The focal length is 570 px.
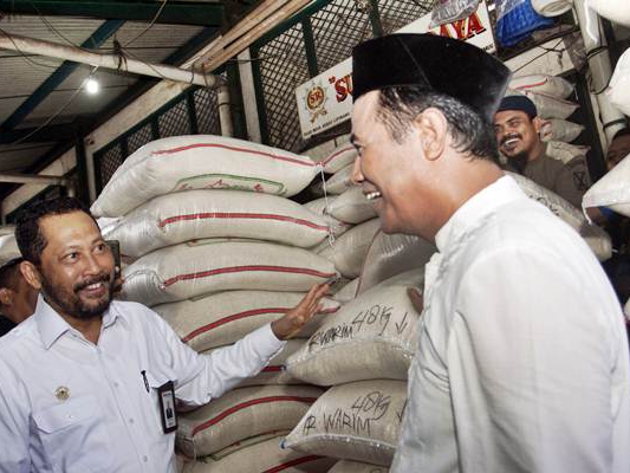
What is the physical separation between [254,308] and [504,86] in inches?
71.3

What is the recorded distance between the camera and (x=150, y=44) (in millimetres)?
4989

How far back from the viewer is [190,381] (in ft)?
6.56

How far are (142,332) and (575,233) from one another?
1.45 meters

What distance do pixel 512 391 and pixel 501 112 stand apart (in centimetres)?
184

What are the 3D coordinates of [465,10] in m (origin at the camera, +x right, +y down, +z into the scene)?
(0.75, -1.13, 2.82)

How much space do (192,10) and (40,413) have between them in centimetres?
362

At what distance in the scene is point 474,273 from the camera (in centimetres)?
70

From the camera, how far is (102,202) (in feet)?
9.07

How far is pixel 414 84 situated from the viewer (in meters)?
0.90

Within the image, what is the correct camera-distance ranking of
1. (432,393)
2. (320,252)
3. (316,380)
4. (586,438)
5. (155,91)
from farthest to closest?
(155,91) → (320,252) → (316,380) → (432,393) → (586,438)

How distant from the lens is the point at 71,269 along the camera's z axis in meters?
1.70

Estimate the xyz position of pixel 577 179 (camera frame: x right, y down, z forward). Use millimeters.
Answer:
(1062, -232, 2299)

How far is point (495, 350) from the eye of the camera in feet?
2.18

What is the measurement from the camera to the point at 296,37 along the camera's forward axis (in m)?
4.27

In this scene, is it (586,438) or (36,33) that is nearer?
(586,438)

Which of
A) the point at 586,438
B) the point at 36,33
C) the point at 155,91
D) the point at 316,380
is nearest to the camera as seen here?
the point at 586,438

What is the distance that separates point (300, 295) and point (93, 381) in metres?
1.36

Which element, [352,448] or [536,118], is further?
[536,118]

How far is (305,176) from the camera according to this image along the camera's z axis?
2976 millimetres

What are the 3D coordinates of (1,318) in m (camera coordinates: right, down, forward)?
(-1.52, 0.40, 2.74)

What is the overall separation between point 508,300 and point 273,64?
13.4ft

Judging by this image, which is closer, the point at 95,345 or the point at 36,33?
the point at 95,345
